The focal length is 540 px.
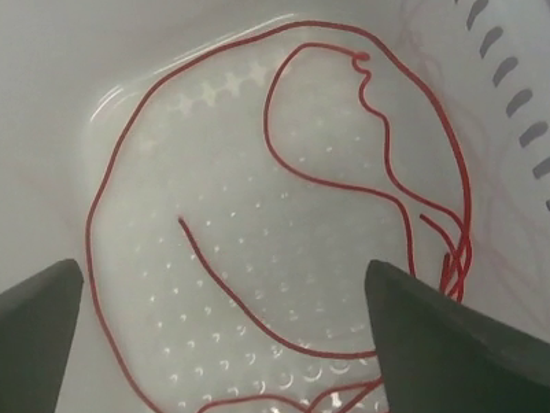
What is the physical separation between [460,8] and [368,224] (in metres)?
0.132

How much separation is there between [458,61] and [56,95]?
23.6 centimetres

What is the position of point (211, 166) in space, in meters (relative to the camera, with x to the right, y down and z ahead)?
(-0.043, -0.027, 0.358)

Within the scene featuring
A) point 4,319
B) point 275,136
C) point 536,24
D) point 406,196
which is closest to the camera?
point 4,319

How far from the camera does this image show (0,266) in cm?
27.7

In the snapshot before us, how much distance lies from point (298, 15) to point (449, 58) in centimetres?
11.1

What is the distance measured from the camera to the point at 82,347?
1.075ft

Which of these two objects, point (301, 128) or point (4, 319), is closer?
point (4, 319)

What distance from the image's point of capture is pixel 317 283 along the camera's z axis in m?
0.331

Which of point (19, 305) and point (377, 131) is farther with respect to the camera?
point (377, 131)

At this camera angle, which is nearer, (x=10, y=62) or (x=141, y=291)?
(x=10, y=62)

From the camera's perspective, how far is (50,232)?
325 mm

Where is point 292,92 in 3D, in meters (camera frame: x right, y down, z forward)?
(0.011, -0.074, 0.352)

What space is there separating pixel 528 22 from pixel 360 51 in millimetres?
150

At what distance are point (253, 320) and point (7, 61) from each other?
0.687 feet

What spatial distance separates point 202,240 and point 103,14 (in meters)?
0.152

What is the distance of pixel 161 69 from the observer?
0.370 metres

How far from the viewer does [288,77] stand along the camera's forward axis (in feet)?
1.161

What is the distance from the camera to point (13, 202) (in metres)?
0.298

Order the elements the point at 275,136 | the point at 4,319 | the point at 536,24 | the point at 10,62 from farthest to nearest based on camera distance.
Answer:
the point at 275,136 > the point at 10,62 > the point at 536,24 > the point at 4,319

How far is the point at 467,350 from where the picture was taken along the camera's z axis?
0.091 m

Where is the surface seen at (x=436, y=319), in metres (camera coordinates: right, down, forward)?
(0.031, 0.021, 0.104)

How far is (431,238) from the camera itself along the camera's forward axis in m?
0.319
